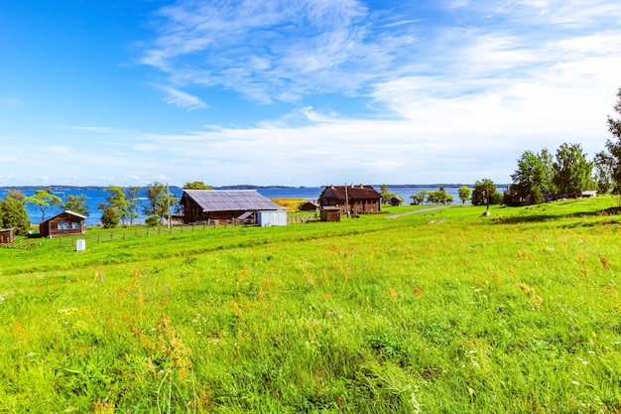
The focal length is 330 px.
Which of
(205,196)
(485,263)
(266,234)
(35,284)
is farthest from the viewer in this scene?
(205,196)

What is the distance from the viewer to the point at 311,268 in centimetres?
1159

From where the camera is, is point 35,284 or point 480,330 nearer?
point 480,330

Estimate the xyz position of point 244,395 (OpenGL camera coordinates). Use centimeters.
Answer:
(-77, -220, -382)

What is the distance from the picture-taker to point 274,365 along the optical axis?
4.42m

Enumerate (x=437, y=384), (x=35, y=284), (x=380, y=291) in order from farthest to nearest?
(x=35, y=284), (x=380, y=291), (x=437, y=384)

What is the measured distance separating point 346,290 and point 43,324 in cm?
630

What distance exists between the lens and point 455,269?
948cm

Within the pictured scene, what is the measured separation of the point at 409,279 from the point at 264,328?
15.2ft

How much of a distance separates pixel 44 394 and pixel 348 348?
390 cm

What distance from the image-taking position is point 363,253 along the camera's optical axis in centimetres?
1500

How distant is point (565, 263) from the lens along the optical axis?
29.2 feet

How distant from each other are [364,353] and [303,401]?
46.1 inches

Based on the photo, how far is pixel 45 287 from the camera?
36.6 ft

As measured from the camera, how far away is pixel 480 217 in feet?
162

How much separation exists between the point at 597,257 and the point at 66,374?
495 inches

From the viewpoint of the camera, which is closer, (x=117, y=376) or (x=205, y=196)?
(x=117, y=376)

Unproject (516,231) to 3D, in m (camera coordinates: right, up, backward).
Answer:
(13.44, -1.62, -21.42)

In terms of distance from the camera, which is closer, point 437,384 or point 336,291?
point 437,384

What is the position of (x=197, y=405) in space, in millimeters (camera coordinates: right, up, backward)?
(-1272, -2241, -3707)

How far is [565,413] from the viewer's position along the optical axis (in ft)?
10.7

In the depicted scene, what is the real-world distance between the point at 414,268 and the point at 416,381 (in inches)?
261

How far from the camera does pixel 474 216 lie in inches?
2136
